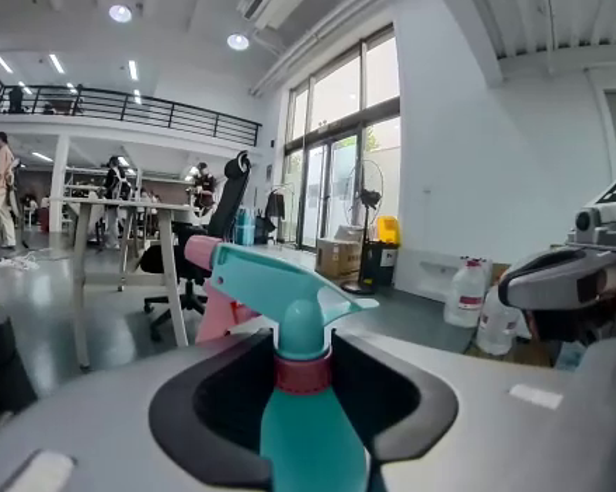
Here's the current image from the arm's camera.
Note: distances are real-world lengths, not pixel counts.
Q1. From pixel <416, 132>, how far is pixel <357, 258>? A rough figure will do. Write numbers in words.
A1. One hundred eighty-four centimetres.

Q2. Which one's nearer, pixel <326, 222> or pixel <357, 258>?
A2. Pixel <357, 258>.

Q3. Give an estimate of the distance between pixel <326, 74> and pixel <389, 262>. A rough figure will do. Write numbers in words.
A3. Four hundred forty centimetres.

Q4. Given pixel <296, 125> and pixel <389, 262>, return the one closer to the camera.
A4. Pixel <389, 262>.

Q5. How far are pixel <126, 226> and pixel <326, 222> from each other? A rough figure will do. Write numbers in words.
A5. Three hundred thirty-three centimetres.

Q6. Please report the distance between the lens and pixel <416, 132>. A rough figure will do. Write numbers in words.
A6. Two hundred thirty-four centimetres.

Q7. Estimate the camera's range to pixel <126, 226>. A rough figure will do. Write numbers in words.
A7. One hundred thirty-four centimetres.

